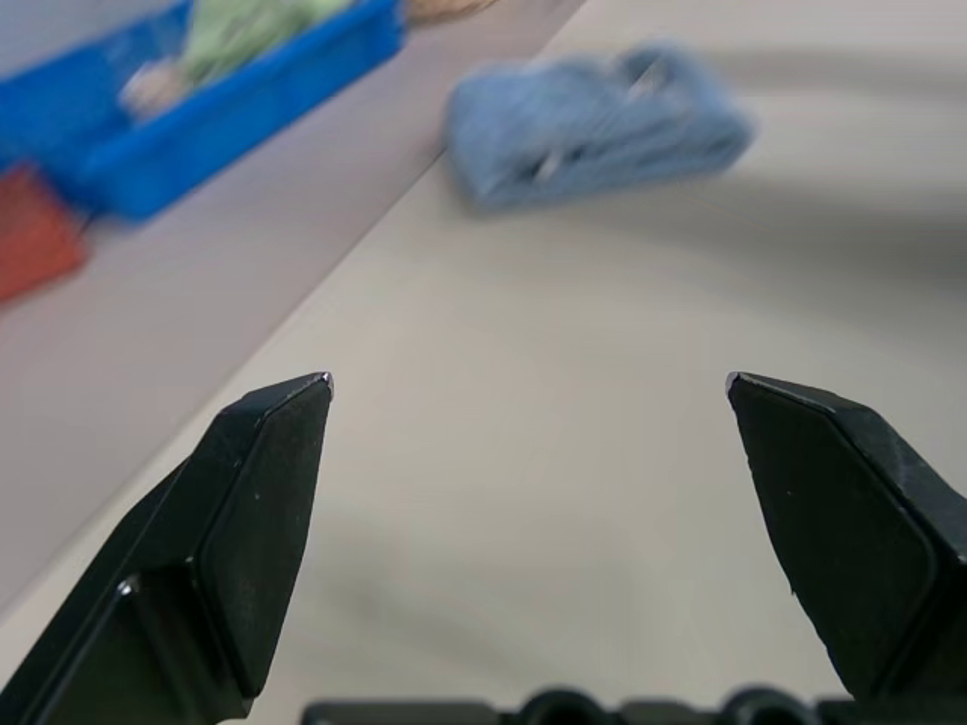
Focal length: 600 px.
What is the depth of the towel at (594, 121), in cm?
38.3
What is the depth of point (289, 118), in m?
0.48
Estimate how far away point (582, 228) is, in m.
0.32
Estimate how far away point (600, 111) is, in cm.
37.0
